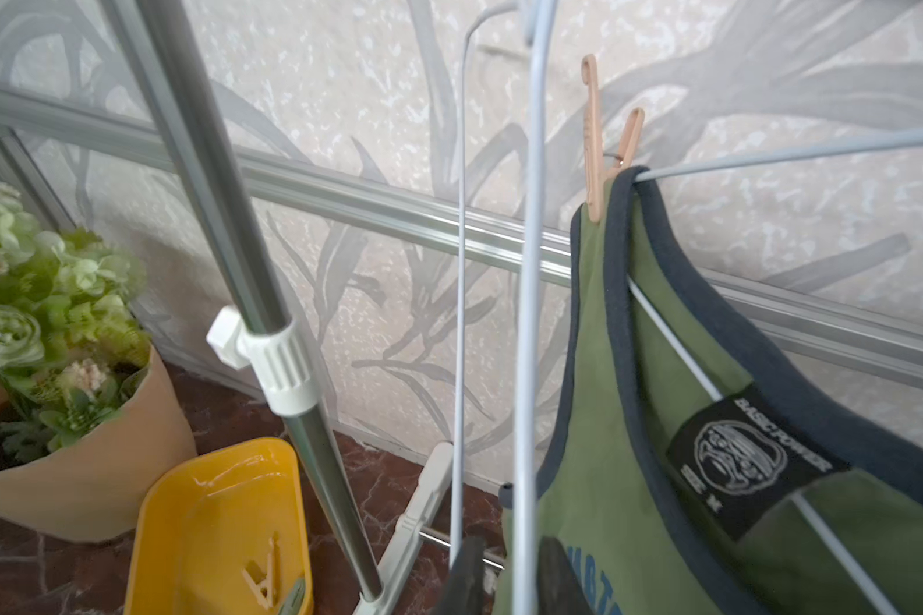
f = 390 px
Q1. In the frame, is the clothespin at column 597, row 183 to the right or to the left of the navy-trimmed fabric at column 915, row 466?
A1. left

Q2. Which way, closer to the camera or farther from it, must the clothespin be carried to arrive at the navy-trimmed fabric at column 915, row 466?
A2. closer

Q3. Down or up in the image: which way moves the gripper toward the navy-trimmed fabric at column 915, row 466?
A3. up

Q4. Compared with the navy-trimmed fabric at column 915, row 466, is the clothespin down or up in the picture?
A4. up

